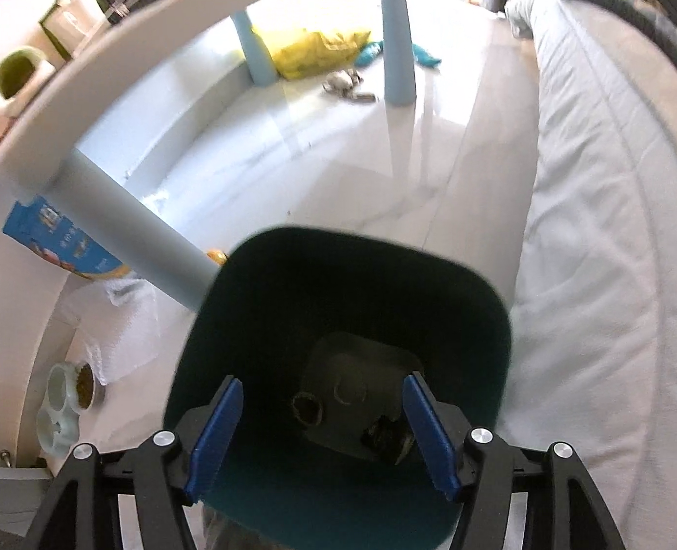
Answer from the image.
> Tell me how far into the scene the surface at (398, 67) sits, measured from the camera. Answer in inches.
23.4 inches.
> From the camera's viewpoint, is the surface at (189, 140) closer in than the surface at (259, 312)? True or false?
False.
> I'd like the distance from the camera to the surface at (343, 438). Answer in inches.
15.2 inches.
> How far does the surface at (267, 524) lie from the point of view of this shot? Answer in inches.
6.0 inches.
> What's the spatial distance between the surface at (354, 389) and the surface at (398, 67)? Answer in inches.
27.9 inches.
